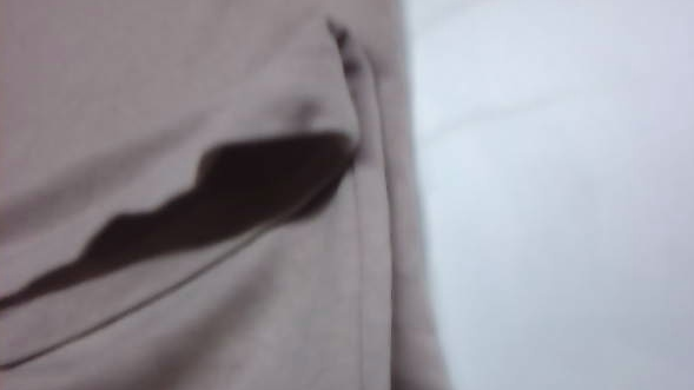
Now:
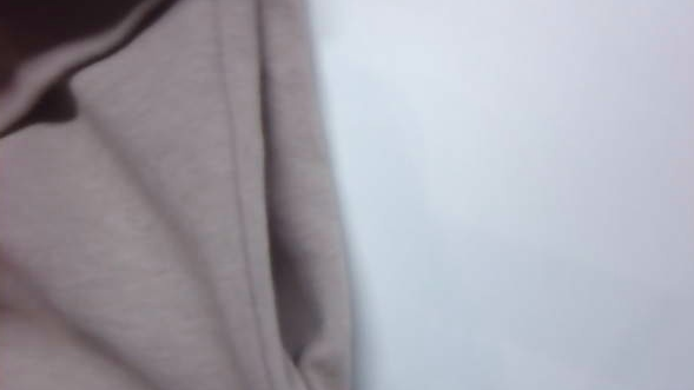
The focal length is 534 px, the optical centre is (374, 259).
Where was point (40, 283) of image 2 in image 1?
out of view
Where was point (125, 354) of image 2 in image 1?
out of view
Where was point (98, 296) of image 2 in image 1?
out of view
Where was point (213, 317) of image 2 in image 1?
out of view
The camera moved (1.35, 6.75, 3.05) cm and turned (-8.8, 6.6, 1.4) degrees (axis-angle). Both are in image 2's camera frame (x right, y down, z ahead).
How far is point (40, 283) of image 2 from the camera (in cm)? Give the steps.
Same point in image 1: out of view, so can't triangulate
Depth ≈ 14.4 cm
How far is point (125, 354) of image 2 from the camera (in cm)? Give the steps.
Same point in image 1: out of view, so can't triangulate
Depth ≈ 13.9 cm
